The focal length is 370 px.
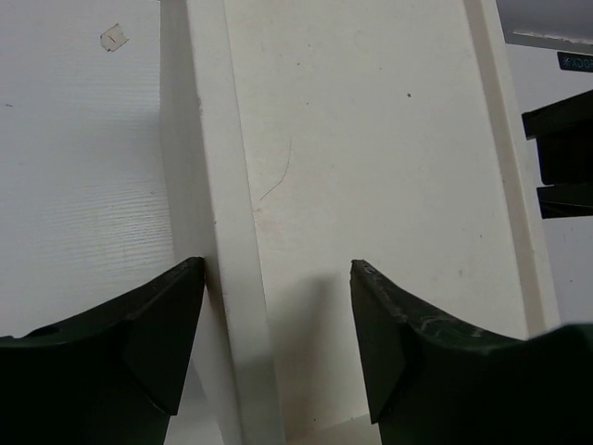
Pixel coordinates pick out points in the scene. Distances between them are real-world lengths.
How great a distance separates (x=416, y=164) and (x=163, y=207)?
274 millimetres

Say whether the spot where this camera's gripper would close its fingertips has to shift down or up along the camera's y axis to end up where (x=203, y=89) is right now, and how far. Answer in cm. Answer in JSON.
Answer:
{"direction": "up", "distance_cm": 6.6}

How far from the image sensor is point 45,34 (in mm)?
364

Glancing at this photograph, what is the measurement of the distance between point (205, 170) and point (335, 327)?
0.304ft

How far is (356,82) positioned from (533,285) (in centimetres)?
15.3

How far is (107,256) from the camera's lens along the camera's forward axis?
35.8 cm

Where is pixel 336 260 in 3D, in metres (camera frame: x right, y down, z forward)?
(0.023, 0.017, 0.174)

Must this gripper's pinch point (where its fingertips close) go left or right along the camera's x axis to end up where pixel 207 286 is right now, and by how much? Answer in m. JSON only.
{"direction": "left", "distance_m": 0.028}

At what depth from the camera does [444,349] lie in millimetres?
59

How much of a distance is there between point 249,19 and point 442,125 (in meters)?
0.119

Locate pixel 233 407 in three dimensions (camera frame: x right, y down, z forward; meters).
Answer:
(-0.019, 0.062, 0.124)

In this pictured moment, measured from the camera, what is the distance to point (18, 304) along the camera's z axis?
0.328m

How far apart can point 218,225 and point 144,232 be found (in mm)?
275

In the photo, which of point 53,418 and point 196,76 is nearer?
point 53,418

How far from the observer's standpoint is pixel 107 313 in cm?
8.8

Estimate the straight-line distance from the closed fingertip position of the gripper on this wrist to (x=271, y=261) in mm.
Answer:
16

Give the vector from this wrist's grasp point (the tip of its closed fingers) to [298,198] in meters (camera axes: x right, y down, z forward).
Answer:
(0.010, -0.030, 0.022)

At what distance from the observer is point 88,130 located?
1.202 feet

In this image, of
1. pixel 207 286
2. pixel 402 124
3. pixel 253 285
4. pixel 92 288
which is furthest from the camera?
pixel 92 288

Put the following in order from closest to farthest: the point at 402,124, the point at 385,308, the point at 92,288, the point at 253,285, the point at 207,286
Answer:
1. the point at 385,308
2. the point at 253,285
3. the point at 207,286
4. the point at 402,124
5. the point at 92,288

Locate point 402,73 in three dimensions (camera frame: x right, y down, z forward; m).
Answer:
(0.063, -0.085, 0.201)

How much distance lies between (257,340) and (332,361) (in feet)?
0.192

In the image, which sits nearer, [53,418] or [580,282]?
[53,418]

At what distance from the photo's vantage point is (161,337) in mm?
102

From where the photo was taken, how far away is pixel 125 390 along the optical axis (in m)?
0.081

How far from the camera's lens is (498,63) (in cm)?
21.9

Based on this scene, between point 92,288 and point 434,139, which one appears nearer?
point 434,139
